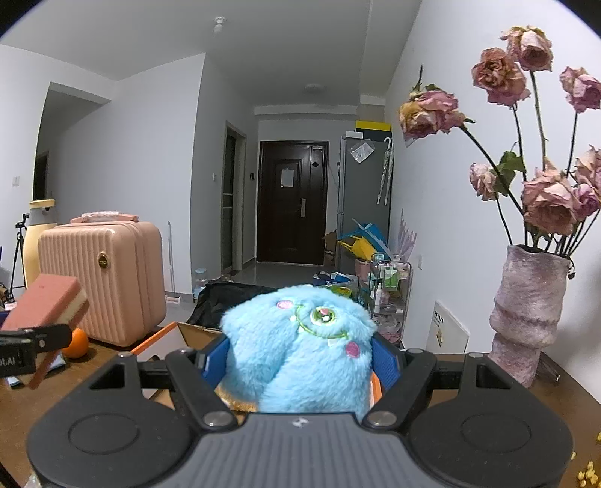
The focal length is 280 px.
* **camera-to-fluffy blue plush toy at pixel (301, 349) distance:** 12 centimetres
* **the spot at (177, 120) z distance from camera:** 239 centimetres
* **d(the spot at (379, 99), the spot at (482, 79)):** 361 centimetres
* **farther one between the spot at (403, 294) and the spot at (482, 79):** the spot at (403, 294)
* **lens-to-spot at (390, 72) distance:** 234 centimetres
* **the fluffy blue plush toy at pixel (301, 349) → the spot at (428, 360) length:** 6 centimetres
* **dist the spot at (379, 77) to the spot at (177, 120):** 226 centimetres
